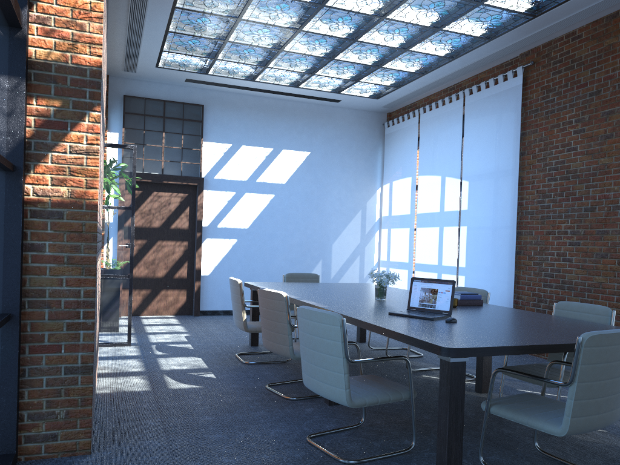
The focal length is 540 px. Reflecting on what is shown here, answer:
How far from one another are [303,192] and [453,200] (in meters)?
2.95

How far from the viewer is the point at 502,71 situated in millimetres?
7615

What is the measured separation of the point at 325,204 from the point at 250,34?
4.00 m

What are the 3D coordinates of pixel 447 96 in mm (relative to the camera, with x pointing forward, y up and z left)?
(8854, 2597, -2263)

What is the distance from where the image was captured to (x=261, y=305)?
189 inches

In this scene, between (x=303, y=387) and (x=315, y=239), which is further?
(x=315, y=239)

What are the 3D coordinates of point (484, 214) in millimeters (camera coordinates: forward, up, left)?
(7728, 575, -2516)

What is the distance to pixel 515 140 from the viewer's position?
23.5ft

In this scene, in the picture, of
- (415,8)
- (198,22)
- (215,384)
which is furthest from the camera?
(198,22)

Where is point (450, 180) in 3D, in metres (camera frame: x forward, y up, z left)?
(8.52, 1.17, -2.23)

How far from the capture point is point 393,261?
10142 mm

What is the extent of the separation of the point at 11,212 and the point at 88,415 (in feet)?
4.18

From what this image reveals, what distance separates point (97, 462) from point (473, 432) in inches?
101

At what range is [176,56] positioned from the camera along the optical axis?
7868 mm

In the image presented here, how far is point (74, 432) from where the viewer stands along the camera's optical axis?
10.6 ft

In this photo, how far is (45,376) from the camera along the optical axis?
317 centimetres

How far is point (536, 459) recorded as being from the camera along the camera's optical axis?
3.43 metres

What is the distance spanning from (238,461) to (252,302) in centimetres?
368

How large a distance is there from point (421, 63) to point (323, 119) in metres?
2.81

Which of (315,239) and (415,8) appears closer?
(415,8)

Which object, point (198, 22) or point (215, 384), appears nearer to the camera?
point (215, 384)

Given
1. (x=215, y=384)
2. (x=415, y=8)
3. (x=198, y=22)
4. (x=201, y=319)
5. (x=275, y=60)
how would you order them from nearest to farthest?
(x=215, y=384), (x=415, y=8), (x=198, y=22), (x=275, y=60), (x=201, y=319)

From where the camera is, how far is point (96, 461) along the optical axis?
3.17 metres
